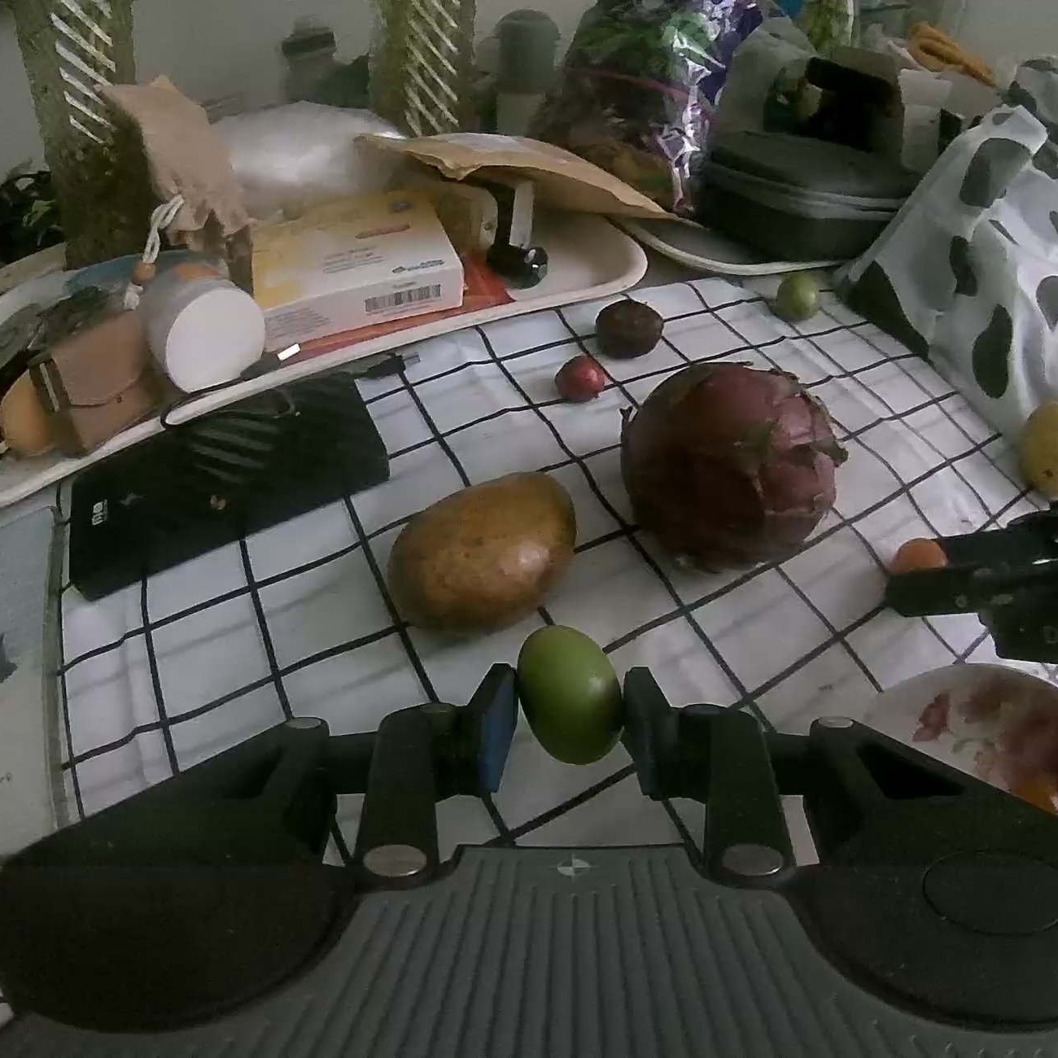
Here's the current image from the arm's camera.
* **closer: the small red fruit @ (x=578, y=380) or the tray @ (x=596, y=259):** the small red fruit
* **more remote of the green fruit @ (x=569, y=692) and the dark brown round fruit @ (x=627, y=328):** the dark brown round fruit
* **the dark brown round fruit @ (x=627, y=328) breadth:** 3.4 centimetres
